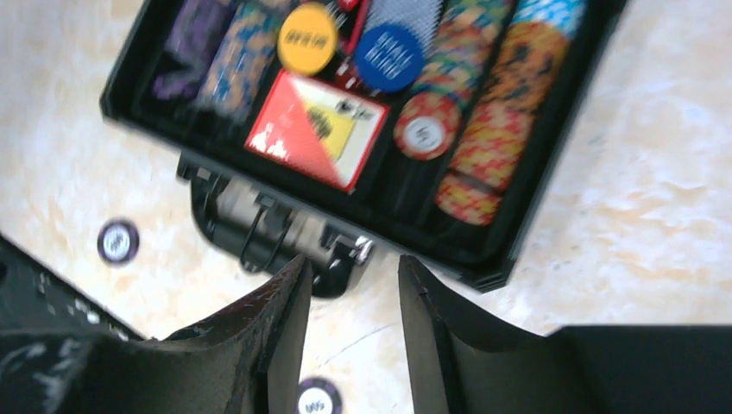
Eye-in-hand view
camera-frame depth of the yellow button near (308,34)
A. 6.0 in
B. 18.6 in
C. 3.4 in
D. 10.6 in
D
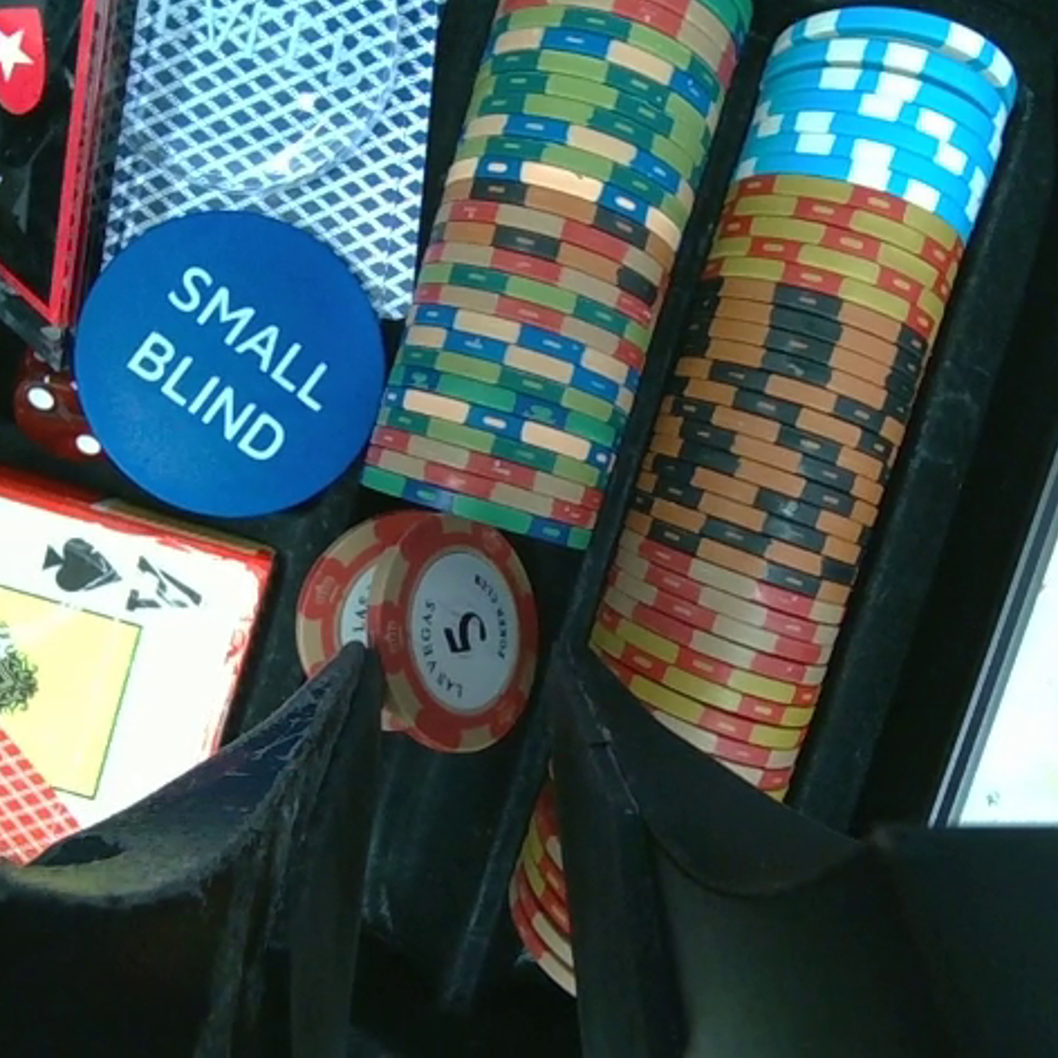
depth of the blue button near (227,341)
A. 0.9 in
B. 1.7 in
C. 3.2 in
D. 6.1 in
D
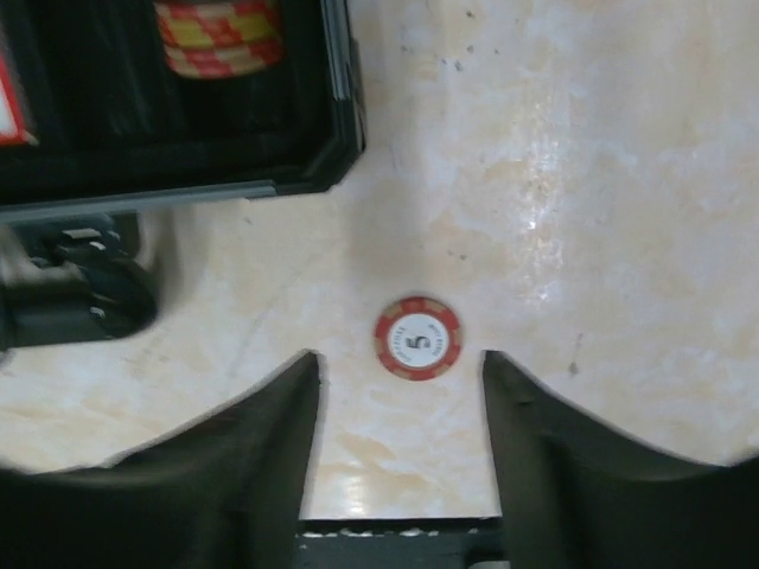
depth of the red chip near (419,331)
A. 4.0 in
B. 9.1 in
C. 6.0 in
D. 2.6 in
B
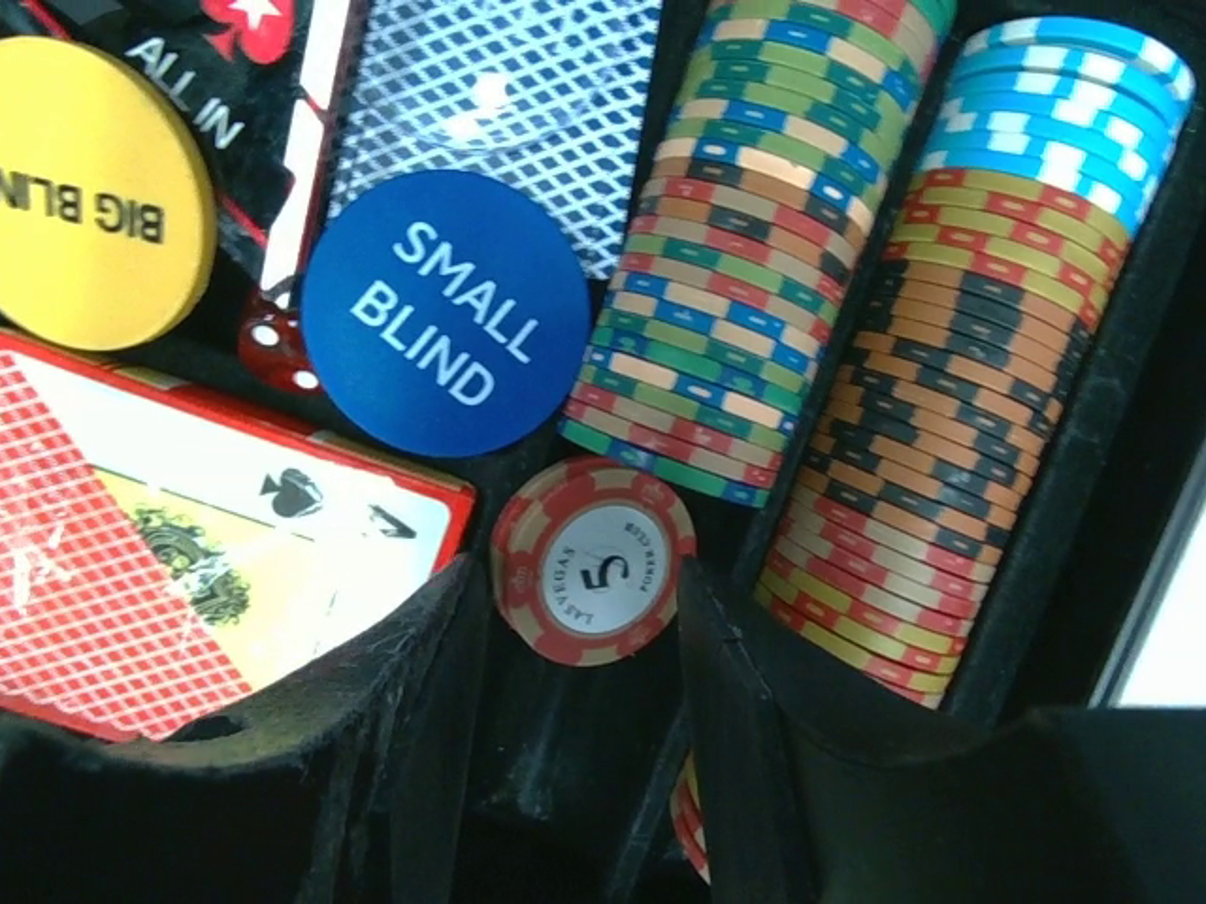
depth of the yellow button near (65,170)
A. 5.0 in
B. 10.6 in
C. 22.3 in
A
